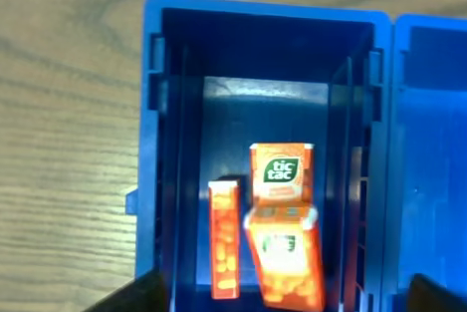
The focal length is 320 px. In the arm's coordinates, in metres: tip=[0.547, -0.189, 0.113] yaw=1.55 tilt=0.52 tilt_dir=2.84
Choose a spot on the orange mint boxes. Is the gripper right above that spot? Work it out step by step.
Orange mint boxes: pixel (286, 278)
Going straight down, the gripper lands at: (267, 246)
Offset right in the image ≈ 0.011 m
Offset up in the image ≈ -0.019 m
Image right, in the arm's axes = (cos(yaw), sin(yaw)) = (cos(1.55), sin(1.55)) = (0.021, 1.000)
Image up, in the arm's axes = (-sin(yaw), cos(yaw)) = (-1.000, 0.021)
Move = offset right × image right + offset up × image up = 0.011 × (0.021, 1.000) + (-0.019) × (-1.000, 0.021) = (0.019, 0.011) m
Target = tip + move = (0.547, -0.189) + (0.019, 0.011) = (0.566, -0.178) m
Distance to move = √(0.019² + 0.011²) = 0.022 m
Lined up (within 0.02 m)? 0.022 ≥ 0.02, so no
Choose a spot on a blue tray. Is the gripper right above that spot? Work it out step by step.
Blue tray: pixel (266, 14)
Going straight down, the gripper lands at: (267, 246)
Offset right in the image ≈ -0.005 m
Offset up in the image ≈ 0.101 m
Image right, in the arm's axes = (cos(yaw), sin(yaw)) = (cos(1.55), sin(1.55)) = (0.021, 1.000)
Image up, in the arm's axes = (-sin(yaw), cos(yaw)) = (-1.000, 0.021)
Move = offset right × image right + offset up × image up = -0.005 × (0.021, 1.000) + 0.101 × (-1.000, 0.021) = (-0.101, -0.003) m
Target = tip + move = (0.547, -0.189) + (-0.101, -0.003) = (0.446, -0.192) m
Distance to move = √((-0.101)² + (-0.003)²) = 0.101 m
Lined up (within 0.02 m)? 0.101 ≥ 0.02, so no
